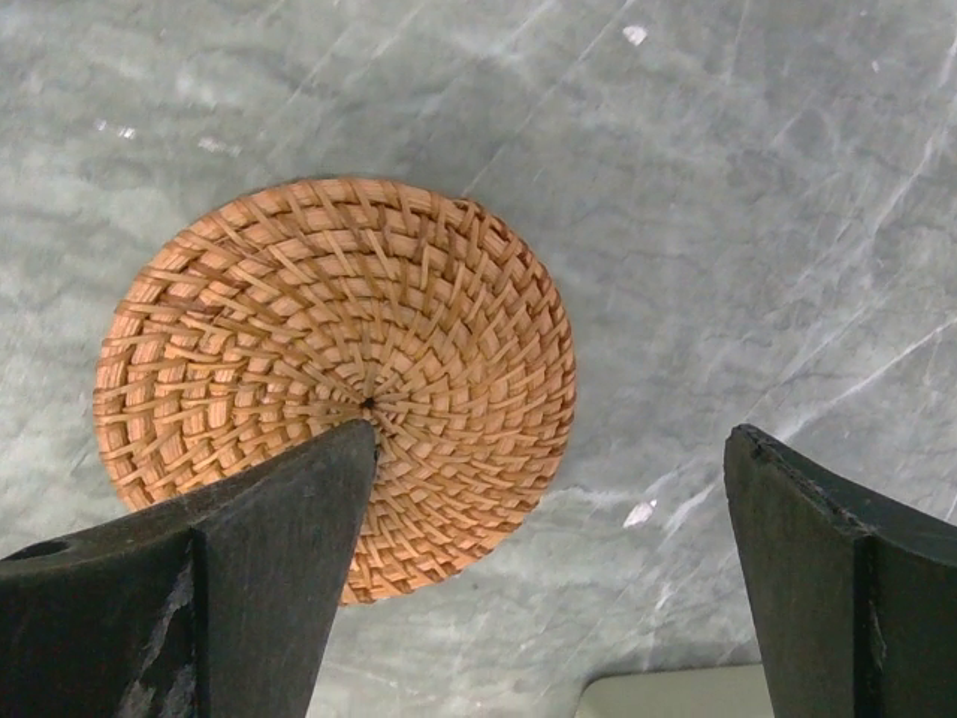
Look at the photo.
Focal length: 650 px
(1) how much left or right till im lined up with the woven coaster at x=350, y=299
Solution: Laterally, the woven coaster lies away from the gripper tips by 1.6 in to the left.
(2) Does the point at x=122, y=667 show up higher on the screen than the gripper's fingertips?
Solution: No.
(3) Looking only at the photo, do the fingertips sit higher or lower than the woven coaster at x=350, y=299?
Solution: In the photo, the fingertips appear lower than the woven coaster at x=350, y=299.
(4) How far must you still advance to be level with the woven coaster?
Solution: For the fingertips to be even with the woven coaster, the arm must advance 0.7 in.
